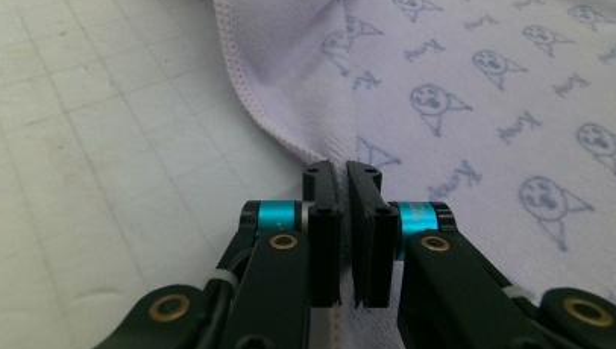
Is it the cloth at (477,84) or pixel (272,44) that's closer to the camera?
Pixel (272,44), by the look of it.
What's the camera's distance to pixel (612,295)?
I'd estimate 4.1 inches.
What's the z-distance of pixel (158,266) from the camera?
About 3.8 inches from the camera.
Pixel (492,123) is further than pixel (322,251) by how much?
Depth difference is 3.3 inches.
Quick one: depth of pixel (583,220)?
It's roughly 5.0 inches from the lens.
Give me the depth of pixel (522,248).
I'd say 4.4 inches.
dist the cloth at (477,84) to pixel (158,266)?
It comes to 6.7 inches.
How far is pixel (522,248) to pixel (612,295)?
My estimate is 1.1 inches.
